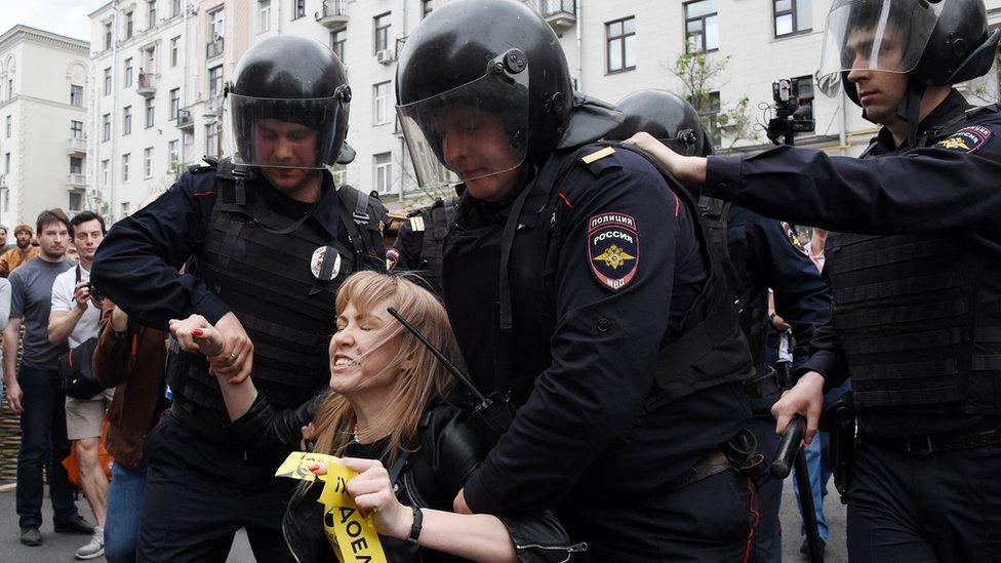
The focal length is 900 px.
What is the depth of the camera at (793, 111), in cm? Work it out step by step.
Edges: (790, 78), (790, 145)
Physical span ≈ 31.2 cm
Span in pixels = 145 − 78 = 67 px
Depth = focal length × physical span ÷ span in pixels = 900 × 31.2 ÷ 67 = 419.1 cm
